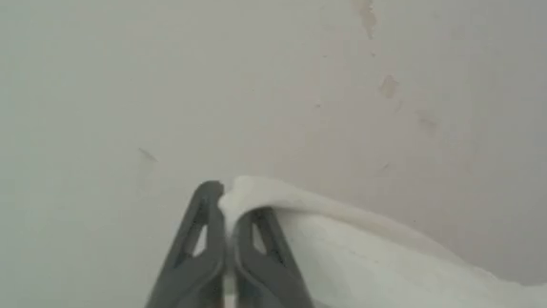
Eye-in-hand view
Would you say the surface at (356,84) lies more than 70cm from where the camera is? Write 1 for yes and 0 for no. 0
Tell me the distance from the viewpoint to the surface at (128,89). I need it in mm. 280mm
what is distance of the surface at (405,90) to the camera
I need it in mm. 363mm
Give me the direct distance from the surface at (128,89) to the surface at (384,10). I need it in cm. 19.3cm
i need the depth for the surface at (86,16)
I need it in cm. 26.1cm
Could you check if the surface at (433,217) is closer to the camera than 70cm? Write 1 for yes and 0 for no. 1
